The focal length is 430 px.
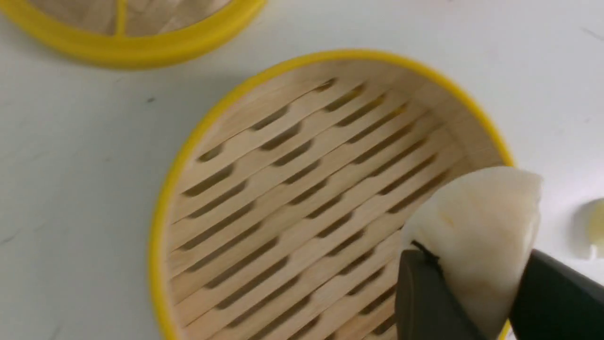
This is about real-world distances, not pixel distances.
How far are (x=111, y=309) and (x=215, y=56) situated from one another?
0.187m

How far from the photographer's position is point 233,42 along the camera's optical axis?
1.054 feet

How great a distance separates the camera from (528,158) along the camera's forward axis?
0.355 m

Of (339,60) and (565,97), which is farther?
(565,97)

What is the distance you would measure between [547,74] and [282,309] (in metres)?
0.303

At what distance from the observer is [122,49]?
27.8 cm

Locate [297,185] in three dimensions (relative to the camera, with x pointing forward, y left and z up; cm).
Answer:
(28.6, 0.5, -0.7)

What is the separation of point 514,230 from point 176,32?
25.2 centimetres

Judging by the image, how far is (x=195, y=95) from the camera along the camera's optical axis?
1.003 feet

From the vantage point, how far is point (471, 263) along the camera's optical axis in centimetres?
11.4

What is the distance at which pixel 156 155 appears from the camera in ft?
0.961

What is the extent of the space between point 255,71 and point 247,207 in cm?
10.8

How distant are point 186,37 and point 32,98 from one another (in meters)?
0.111

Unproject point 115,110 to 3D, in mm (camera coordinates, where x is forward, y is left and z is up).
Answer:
(294, 130, 44)

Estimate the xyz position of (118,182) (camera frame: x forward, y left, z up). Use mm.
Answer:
(285, 124, -5)

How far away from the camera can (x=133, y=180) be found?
28.7 cm

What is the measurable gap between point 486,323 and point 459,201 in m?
0.034

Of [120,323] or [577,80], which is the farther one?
[577,80]

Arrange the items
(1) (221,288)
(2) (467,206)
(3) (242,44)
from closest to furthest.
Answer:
(2) (467,206)
(1) (221,288)
(3) (242,44)

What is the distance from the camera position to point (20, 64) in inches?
11.39

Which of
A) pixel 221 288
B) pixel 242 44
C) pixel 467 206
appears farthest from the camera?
pixel 242 44

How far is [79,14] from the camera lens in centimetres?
27.9
